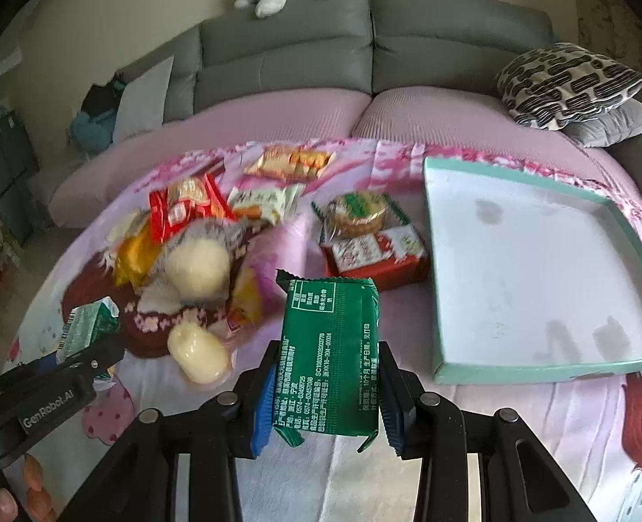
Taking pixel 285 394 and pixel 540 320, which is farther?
pixel 540 320

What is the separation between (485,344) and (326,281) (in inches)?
4.62

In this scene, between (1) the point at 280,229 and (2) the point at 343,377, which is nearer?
(2) the point at 343,377

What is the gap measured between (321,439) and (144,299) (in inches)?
8.16

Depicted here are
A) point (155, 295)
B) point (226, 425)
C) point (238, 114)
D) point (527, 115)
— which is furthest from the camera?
point (238, 114)

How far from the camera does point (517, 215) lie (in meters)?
0.23

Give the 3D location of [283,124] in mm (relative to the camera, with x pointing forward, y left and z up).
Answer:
(547, 85, 307)

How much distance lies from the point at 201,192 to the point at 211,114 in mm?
735

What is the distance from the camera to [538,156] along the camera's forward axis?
33.5 centimetres

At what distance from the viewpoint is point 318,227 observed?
0.831 ft

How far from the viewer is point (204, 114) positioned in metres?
0.80

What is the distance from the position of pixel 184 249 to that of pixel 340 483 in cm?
19.1

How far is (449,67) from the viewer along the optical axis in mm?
677

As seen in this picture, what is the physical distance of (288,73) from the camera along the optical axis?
2.734 feet

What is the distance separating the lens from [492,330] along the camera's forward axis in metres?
0.15

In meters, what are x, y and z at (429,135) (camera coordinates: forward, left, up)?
(0.410, -0.187, 0.222)

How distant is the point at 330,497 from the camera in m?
0.10
